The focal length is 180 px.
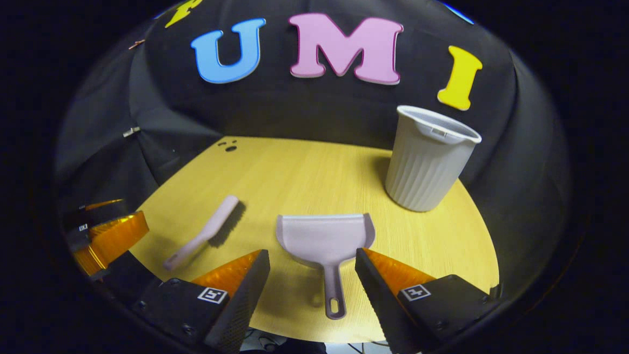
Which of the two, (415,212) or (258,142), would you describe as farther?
(258,142)

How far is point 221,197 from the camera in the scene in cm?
43.3

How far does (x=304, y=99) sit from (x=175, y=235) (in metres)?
0.63

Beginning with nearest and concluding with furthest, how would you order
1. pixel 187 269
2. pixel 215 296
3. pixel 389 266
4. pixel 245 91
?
pixel 215 296 < pixel 389 266 < pixel 187 269 < pixel 245 91

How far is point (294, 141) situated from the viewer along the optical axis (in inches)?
29.44

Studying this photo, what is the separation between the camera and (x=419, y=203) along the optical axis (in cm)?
37.4

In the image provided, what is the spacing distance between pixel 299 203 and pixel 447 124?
1.609ft

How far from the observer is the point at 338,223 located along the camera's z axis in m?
0.35

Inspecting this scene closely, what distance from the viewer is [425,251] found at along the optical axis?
0.29 metres

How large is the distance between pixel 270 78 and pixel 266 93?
7.3cm

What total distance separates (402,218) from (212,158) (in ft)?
2.32

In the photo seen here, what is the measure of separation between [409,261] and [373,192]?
243 mm

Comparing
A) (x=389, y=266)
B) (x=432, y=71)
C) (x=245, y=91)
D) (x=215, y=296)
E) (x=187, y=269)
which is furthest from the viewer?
(x=245, y=91)

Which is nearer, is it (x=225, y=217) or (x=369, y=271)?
(x=369, y=271)

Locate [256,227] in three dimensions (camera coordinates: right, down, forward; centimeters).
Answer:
(-13.0, 12.9, 35.8)

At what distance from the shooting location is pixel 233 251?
30.0 centimetres

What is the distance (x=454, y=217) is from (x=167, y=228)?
810 millimetres

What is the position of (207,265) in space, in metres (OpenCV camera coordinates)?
(-0.219, 0.205, 0.260)

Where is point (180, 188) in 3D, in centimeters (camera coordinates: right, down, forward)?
(-45.2, 4.0, 45.3)

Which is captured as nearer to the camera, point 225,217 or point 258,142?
point 225,217

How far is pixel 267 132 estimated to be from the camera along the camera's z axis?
0.72 meters

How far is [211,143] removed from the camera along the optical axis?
75.5 cm

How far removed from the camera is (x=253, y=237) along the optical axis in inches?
13.15
